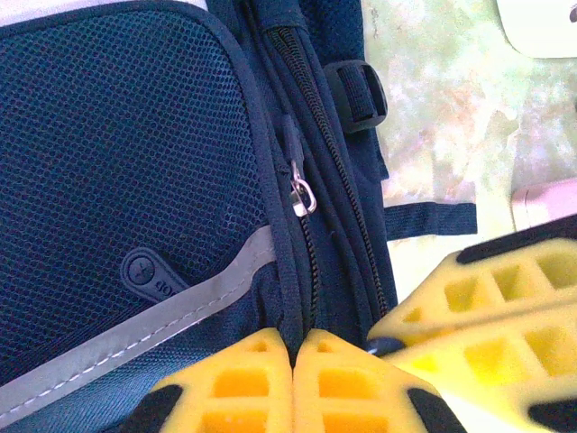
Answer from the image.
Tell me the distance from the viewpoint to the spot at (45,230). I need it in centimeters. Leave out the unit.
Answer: 12.3
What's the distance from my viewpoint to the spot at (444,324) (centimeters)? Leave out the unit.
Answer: 8.5
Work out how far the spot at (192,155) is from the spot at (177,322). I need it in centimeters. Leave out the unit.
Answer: 5.6
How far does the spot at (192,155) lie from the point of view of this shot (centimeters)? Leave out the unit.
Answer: 12.3
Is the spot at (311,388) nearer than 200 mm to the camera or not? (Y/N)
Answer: Y.
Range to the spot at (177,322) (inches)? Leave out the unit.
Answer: 4.3
